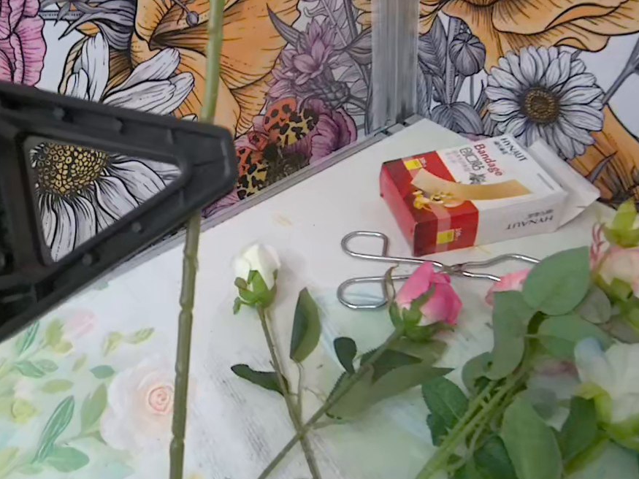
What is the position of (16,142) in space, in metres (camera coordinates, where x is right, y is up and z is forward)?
(-0.078, 0.024, 0.110)

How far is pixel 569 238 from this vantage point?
561 mm

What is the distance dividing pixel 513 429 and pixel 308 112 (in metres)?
0.433

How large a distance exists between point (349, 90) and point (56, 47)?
0.400 metres

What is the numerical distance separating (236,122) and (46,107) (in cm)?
52.6

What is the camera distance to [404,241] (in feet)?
1.873

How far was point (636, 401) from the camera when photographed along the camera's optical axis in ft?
1.291

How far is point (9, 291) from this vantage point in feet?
0.336

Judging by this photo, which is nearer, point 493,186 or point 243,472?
point 243,472

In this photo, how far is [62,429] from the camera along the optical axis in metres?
0.413

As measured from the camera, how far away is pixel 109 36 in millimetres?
472

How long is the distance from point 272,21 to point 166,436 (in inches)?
17.42

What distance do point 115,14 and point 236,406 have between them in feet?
1.253

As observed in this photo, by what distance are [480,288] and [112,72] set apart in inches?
16.45

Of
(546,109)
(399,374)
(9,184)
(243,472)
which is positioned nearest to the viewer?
(9,184)

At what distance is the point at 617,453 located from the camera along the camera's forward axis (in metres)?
0.415

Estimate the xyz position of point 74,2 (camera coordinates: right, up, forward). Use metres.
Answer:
(-0.240, 0.222, 0.435)

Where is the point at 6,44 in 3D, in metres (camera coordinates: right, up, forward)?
(-0.303, 0.181, 0.412)

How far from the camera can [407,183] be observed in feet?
1.828

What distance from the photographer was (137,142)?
122 millimetres

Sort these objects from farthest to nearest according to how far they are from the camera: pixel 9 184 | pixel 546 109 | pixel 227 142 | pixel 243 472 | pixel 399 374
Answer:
pixel 546 109
pixel 399 374
pixel 243 472
pixel 227 142
pixel 9 184

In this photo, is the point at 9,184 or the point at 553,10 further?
the point at 553,10

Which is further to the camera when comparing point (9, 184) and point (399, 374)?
point (399, 374)
